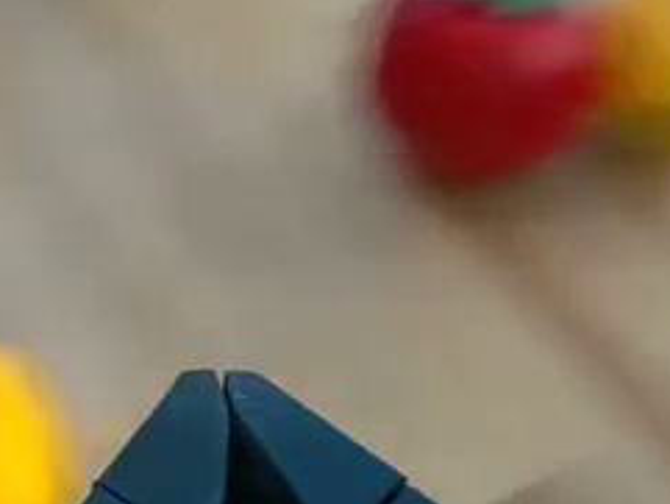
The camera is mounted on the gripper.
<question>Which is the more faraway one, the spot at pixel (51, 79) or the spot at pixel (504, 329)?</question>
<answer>the spot at pixel (51, 79)</answer>
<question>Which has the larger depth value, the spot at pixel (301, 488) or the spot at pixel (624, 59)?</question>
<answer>the spot at pixel (624, 59)</answer>
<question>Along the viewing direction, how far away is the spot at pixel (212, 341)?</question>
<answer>about 271 mm</answer>
